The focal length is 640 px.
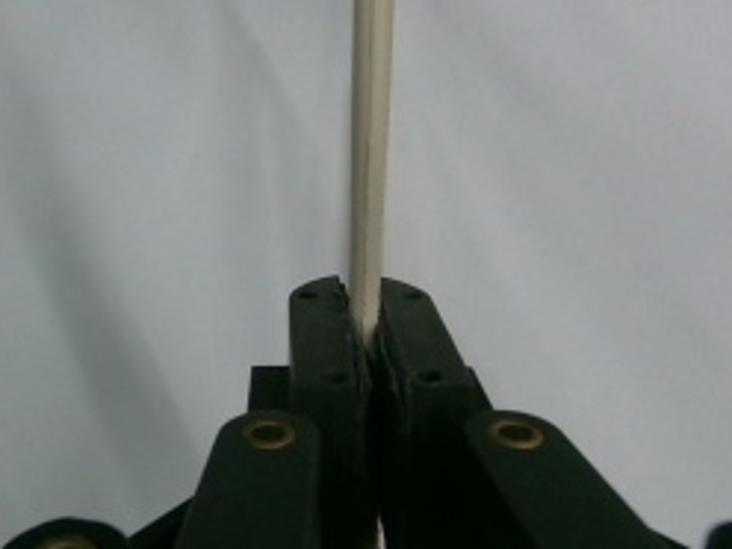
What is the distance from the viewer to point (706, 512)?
205mm

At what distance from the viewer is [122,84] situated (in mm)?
188

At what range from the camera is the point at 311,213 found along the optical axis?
0.196 m

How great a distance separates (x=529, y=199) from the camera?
239 mm

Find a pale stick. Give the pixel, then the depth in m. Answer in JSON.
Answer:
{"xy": [373, 116], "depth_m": 0.088}

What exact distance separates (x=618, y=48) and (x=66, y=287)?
0.268 meters

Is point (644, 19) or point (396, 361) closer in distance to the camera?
point (396, 361)

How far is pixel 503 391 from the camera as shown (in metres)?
0.195

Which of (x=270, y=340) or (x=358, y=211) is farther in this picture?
(x=270, y=340)

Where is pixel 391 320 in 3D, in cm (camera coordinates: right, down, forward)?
(0.3, 0.7, 9.3)

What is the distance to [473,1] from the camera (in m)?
0.281

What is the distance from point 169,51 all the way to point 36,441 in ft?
0.420

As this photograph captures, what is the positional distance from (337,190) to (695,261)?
0.147m

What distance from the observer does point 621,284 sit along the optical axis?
23.7 centimetres

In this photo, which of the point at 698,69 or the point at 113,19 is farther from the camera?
the point at 698,69

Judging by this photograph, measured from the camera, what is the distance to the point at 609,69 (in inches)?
11.79

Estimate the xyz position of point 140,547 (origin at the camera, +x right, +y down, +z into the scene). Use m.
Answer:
(-0.022, 0.026, 0.059)

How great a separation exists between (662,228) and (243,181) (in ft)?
0.549
